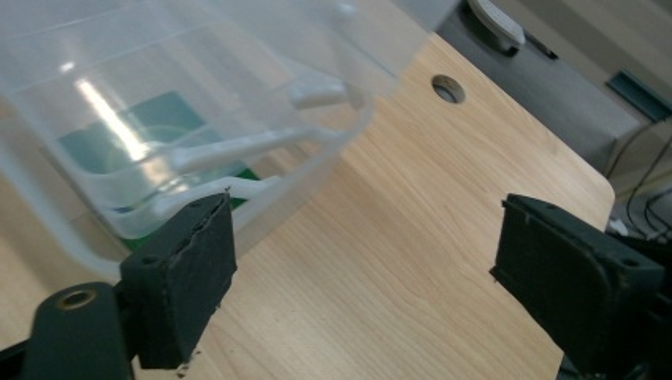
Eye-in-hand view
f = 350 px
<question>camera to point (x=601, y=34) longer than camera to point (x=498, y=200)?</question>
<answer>Yep</answer>
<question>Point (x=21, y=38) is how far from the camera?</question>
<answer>Approx. 27.8 cm</answer>
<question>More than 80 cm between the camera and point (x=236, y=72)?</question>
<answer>Nope</answer>
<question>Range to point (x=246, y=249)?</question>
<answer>Approx. 25.1 cm</answer>
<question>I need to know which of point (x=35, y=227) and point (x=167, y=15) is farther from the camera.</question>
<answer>Point (x=167, y=15)</answer>
